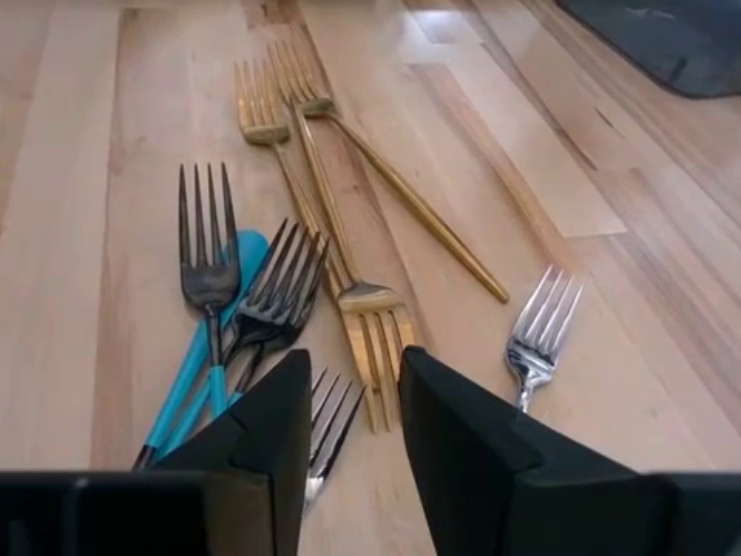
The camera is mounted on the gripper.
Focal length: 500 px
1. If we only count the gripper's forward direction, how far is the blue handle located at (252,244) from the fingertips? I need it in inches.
5.1 inches or so.
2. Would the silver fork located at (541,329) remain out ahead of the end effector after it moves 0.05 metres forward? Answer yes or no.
yes
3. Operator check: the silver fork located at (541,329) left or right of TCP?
That's right.
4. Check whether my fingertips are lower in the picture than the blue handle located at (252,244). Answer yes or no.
Yes.
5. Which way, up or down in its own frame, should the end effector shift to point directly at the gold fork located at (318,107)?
You'd move up.
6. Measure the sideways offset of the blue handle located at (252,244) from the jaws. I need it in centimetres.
3.9 centimetres to the left, more or less.
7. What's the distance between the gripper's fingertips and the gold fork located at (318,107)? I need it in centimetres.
approx 23.8 centimetres
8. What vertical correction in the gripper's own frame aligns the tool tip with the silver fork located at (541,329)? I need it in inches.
The gripper should go 1.7 inches down.
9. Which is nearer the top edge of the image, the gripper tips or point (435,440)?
The gripper tips are nearer the top of the image than point (435,440).
